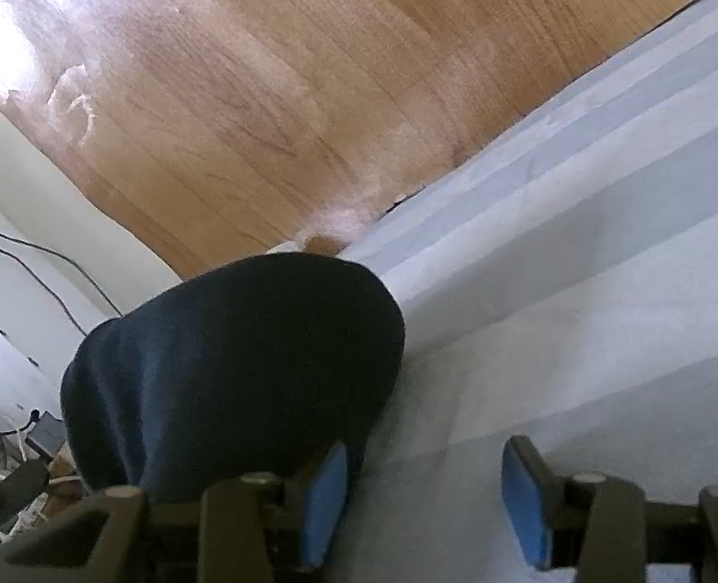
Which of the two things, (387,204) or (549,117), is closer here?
(549,117)

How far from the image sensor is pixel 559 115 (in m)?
0.409

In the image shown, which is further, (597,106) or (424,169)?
(424,169)

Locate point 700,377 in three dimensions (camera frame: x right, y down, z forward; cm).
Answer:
(8.6, 2.2, 13.7)

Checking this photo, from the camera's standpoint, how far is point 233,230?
0.730 m

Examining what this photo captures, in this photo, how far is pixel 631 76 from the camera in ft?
1.150

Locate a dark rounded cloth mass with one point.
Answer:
(237,372)

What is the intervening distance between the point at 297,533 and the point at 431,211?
0.393 metres

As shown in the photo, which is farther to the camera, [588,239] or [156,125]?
[156,125]

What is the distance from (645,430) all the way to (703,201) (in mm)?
97

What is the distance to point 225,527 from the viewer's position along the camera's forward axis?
79 mm

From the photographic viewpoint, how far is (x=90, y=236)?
2.733 ft

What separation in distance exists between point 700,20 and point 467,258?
0.231 m

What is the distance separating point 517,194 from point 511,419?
0.623 ft

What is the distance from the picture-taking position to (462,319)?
10.92 inches

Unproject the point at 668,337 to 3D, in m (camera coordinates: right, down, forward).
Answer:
(0.087, 0.013, 0.158)

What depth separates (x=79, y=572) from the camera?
2.49 inches

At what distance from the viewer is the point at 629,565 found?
6.5 centimetres
